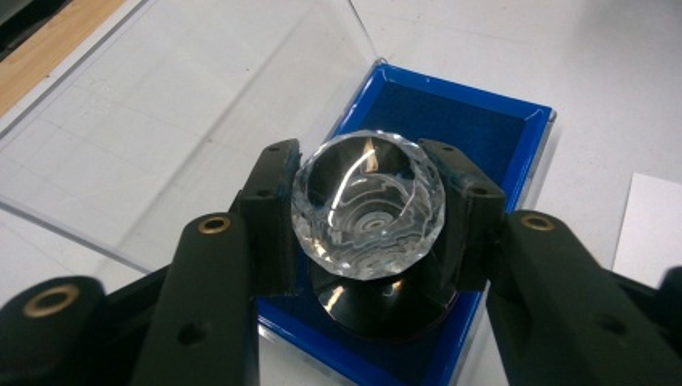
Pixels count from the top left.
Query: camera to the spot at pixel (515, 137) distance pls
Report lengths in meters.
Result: 0.147 meters
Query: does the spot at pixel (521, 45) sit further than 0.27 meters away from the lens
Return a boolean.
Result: false
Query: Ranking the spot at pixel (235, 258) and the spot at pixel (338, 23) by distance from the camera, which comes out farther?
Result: the spot at pixel (338, 23)
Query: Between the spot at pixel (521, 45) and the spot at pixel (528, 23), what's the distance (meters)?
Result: 0.019 meters
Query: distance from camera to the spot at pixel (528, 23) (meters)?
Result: 0.195 meters
